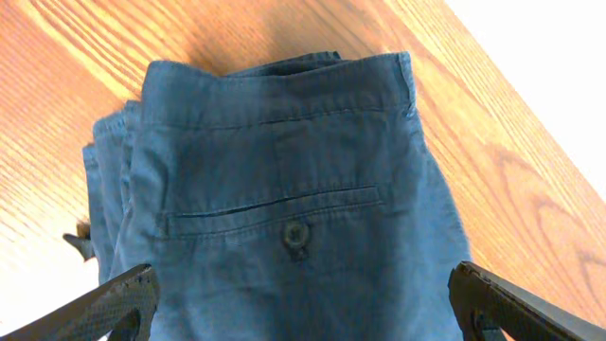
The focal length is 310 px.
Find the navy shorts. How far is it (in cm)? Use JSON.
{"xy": [268, 188], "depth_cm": 19.4}
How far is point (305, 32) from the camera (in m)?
0.310
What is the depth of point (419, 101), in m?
0.352
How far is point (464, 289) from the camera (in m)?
0.086
